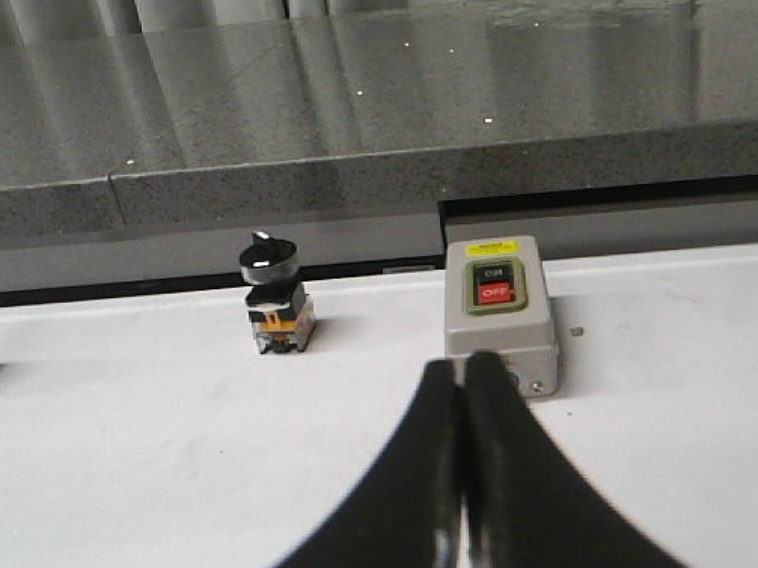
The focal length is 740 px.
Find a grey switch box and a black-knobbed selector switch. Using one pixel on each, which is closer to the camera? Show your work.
Grey switch box: pixel (501, 317), depth ≈ 38.6 cm
Black-knobbed selector switch: pixel (275, 297), depth ≈ 44.5 cm
Depths: 38.6 < 44.5
Closer: grey switch box
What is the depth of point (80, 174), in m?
0.529
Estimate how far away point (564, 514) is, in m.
0.071
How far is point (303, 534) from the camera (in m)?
0.335
